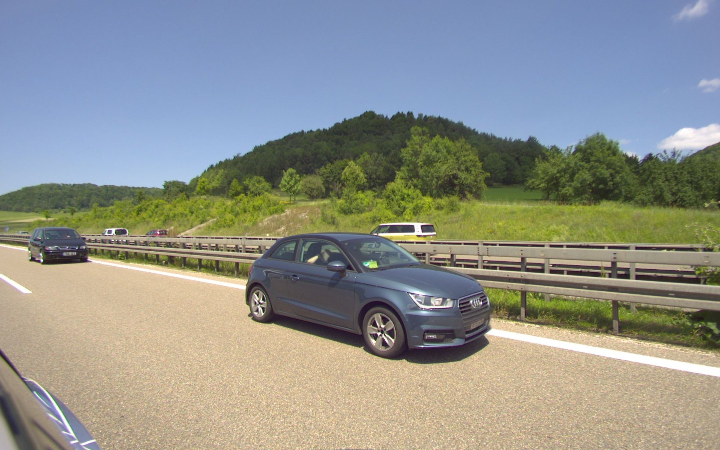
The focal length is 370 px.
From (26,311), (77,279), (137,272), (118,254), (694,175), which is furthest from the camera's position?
(694,175)

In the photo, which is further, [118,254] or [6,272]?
[118,254]

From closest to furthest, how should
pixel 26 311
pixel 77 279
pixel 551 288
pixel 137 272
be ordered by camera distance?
pixel 551 288 → pixel 26 311 → pixel 77 279 → pixel 137 272

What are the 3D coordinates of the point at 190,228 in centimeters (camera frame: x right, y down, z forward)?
(-2901, 79, 6624)

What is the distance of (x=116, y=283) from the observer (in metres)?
10.6

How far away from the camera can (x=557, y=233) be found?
85.4 ft

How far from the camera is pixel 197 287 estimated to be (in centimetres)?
964

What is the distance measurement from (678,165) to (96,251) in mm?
62023

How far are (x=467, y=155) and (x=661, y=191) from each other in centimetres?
2299

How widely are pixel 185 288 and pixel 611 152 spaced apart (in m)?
55.3

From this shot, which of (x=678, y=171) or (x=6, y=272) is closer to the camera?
(x=6, y=272)

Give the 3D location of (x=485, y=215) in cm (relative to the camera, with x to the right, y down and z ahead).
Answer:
(1165, -76, 3327)

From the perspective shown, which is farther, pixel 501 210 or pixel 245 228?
pixel 245 228

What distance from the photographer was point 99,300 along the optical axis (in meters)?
7.94

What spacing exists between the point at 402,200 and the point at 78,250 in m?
29.6

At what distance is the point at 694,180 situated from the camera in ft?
147

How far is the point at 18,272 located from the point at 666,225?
33.4 metres

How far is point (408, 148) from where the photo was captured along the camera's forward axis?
214ft

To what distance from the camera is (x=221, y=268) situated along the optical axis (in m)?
14.1

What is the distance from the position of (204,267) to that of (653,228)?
998 inches

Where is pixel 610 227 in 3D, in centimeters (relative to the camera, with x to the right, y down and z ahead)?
(1708, 21, 2493)

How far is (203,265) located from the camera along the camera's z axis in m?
15.1

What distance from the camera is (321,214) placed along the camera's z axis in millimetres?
46687
